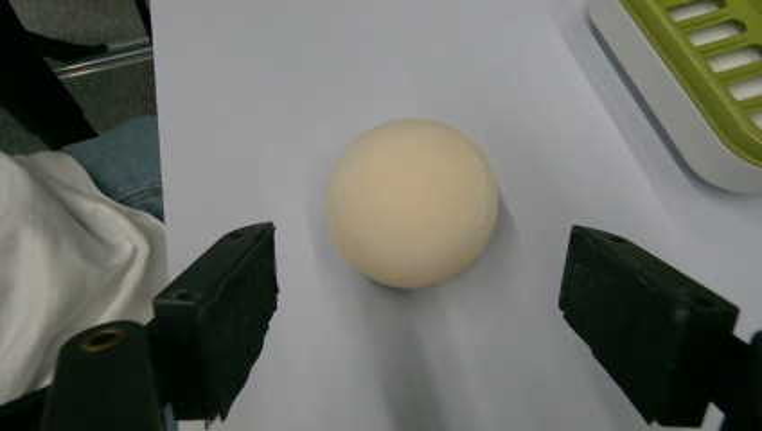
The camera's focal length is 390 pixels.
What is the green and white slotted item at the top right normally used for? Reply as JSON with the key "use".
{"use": "holding a bar of soap while water drains off it"}

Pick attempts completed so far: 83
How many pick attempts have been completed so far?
So far, 83 pick attempts have been completed.

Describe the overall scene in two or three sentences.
A smooth, round, cream-coloured object sits on a white surface between two black gripper fingers. Part of a green and white slotted holder is visible at the top right. On the left, beyond the edge of the surface, there is white cloth and some blue denim.

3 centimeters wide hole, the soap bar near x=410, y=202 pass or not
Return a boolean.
false

